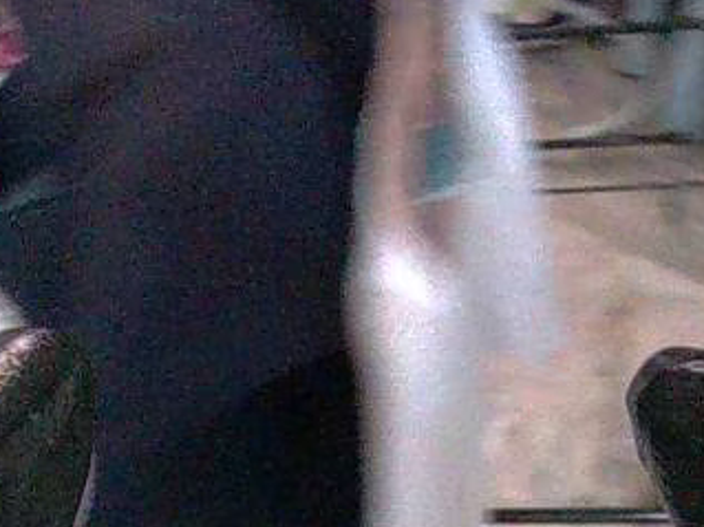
1. Could you work out the distance between the spot at (694, 378) and the spot at (12, 5)?
1. 102mm
2. 186mm
2.
2. Distance of the spot at (129, 91) from the lens?
1. 194mm
2. 56mm
3. 104mm
4. 363mm
1.
3. depth from camera for the spot at (113, 47)
1. 203mm
2. 313mm
3. 485mm
1.
4. Which of the spot at (12, 5) and the spot at (667, 420) is at the greater distance from the camera?
1. the spot at (667, 420)
2. the spot at (12, 5)
2.
5. Please compare the spot at (29, 219) and the spot at (694, 378) and say which is nearer to the camera.
1. the spot at (694, 378)
2. the spot at (29, 219)
1.
